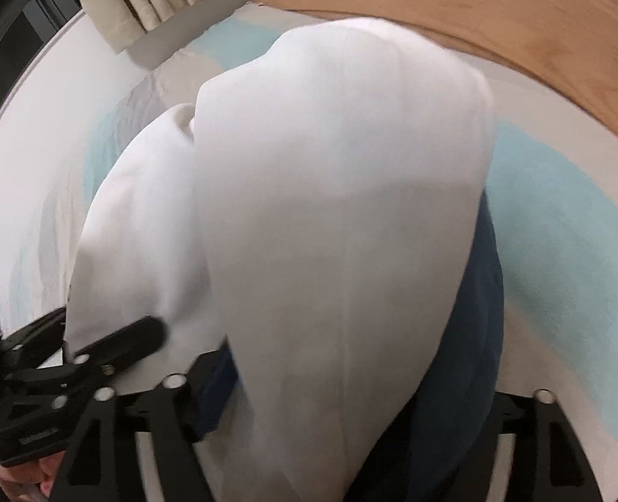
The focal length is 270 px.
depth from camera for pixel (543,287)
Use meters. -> 0.123
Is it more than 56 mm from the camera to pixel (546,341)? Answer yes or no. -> yes
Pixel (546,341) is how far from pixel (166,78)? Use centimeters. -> 79.4
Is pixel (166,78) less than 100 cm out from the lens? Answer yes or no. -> yes
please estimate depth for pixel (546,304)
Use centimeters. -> 11.8
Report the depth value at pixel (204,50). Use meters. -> 0.477
